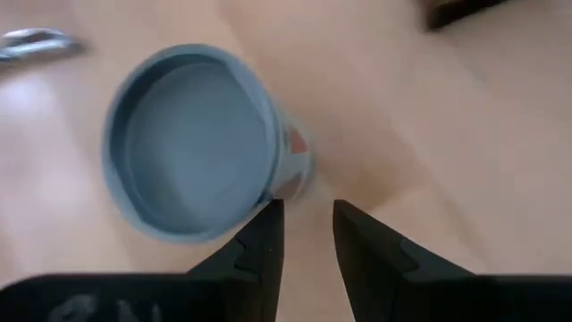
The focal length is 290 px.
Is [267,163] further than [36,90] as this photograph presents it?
No

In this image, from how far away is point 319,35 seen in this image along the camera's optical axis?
0.17 metres

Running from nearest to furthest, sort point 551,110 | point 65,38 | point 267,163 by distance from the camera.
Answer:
1. point 267,163
2. point 551,110
3. point 65,38

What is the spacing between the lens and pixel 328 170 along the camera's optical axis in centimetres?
16.4

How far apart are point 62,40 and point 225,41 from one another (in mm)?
124

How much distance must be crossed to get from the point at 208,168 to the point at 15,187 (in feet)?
0.71

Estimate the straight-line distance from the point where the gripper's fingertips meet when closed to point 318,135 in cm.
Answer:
6.7

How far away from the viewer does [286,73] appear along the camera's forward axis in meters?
0.17

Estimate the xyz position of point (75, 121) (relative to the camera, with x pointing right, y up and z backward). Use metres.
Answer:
(-0.155, 0.030, -0.213)

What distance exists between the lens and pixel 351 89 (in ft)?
0.54

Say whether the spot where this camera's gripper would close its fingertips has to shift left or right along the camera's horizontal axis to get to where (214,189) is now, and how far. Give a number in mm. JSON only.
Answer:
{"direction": "left", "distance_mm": 36}

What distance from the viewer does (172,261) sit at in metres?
0.19

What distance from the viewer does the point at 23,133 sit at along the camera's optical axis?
225 mm

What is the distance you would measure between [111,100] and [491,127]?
23.7cm

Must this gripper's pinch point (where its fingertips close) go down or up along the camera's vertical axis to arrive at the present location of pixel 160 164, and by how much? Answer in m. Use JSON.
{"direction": "up", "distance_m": 0.017}

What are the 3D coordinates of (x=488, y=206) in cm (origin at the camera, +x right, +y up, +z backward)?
(10.1, -2.2, -14.4)

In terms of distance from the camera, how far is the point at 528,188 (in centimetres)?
14.0

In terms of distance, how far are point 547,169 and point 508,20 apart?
0.252 feet

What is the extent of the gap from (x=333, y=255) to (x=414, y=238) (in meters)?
0.04

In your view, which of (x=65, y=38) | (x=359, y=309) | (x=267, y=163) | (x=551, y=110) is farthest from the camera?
(x=65, y=38)

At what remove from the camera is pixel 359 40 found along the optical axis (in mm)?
164

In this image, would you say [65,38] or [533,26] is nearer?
[533,26]

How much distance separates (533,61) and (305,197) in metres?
0.13

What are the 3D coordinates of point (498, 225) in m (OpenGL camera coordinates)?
(0.105, -0.032, -0.142)

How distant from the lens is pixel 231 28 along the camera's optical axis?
18.5 centimetres

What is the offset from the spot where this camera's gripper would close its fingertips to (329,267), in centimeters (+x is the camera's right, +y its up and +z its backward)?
(1.4, -4.1, -5.2)
